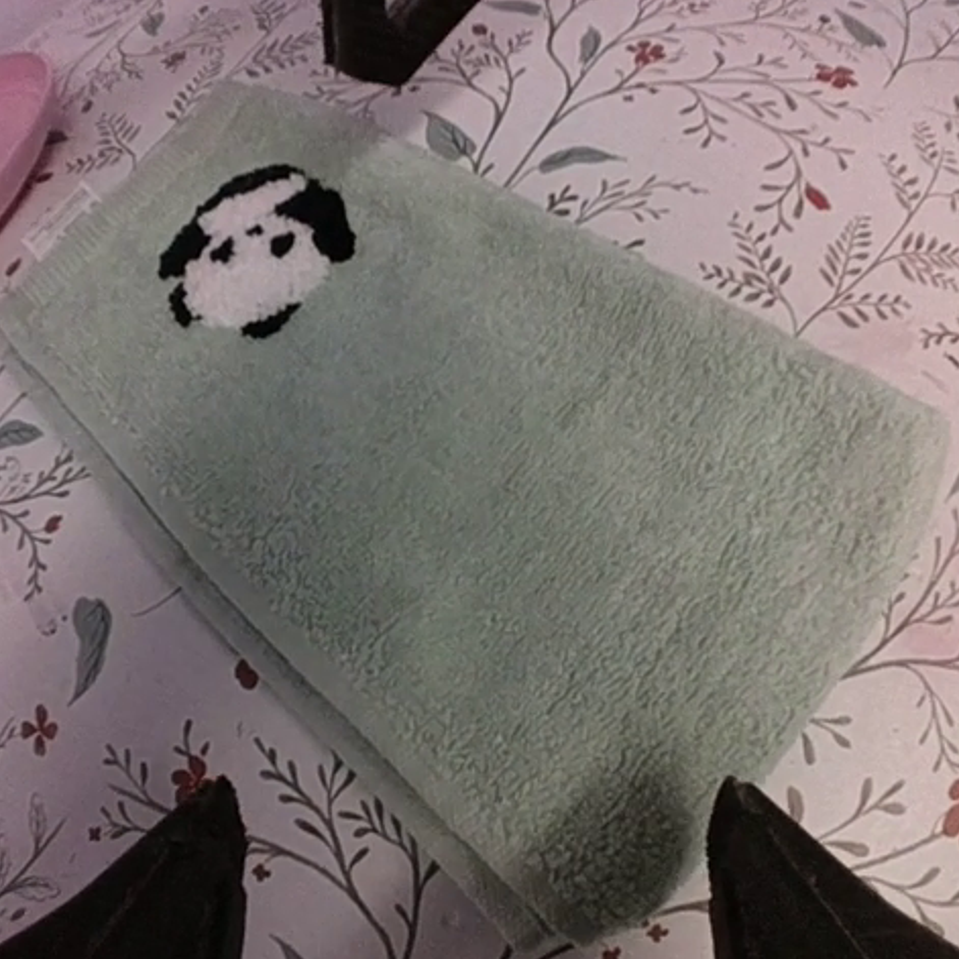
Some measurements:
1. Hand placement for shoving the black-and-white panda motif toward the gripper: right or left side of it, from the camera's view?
left
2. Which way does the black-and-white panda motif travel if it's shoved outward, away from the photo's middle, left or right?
left
